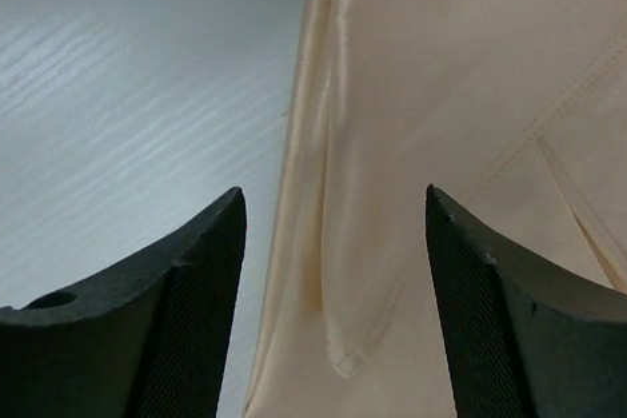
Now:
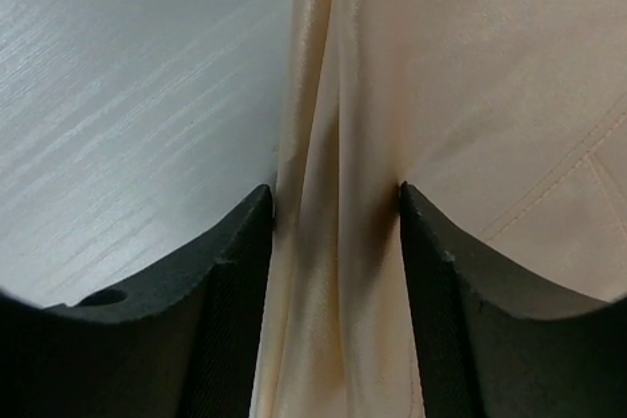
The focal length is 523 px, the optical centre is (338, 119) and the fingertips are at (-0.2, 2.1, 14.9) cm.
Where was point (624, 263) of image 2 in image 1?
[569, 233]
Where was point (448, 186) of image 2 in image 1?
[420, 161]
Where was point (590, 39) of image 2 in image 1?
[537, 45]
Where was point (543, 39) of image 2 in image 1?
[499, 44]
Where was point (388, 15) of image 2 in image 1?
[373, 22]
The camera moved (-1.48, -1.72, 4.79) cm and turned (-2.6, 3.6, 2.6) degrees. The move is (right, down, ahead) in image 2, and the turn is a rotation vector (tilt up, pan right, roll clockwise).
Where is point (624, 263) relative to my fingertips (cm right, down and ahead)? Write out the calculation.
Match in image 1: (569, 233)
Lens distortion: small
Without the rotation = (569, 233) rotated by (2.6, -3.6, -2.6) degrees = (533, 196)
Parallax in x = 533 - 624 = -91 px
Pixels from centre = 533 - 338 = 195 px
Depth = (focal length * move right - pixels from centre * move ahead) / parallax = (523 * (-1.48) - 195 * 4.79) / (-91) = (-774.04 - 934.05) / (-91) = -1708.09 / (-91) = 18.8 cm
Right of the camera = (x - centre x) * depth / focal length = (624 - 338) * 18.8 / 523 = 10.3 cm
Down from the camera = (y - centre y) * depth / focal length = (263 - 119) * 18.8 / 523 = 5.2 cm
Offset = (right, down, depth) - fingertips = (10.3, 5.2, 18.8) - (-0.2, 2.1, 14.9) = (10.5, 3.1, 3.9) cm
Between the fingers? no
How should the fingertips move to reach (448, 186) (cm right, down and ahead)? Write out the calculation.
Match in image 1: (420, 161)
Lens distortion: small
Without the rotation = (420, 161) rotated by (2.6, -3.6, -2.6) degrees = (388, 134)
Parallax in x = 388 - 448 = -60 px
Pixels from centre = 388 - 338 = 50 px
Depth = (focal length * move right - pixels from centre * move ahead) / parallax = (523 * (-1.48) - 50 * 4.79) / (-60) = (-774.04 - 239.5) / (-60) = -1013.54 / (-60) = 16.9 cm
Right of the camera = (x - centre x) * depth / focal length = (448 - 338) * 16.9 / 523 = 3.6 cm
Down from the camera = (y - centre y) * depth / focal length = (186 - 119) * 16.9 / 523 = 2.2 cm
Offset = (right, down, depth) - fingertips = (3.6, 2.2, 16.9) - (-0.2, 2.1, 14.9) = (3.8, 0.1, 2.0) cm
Between the fingers? maybe
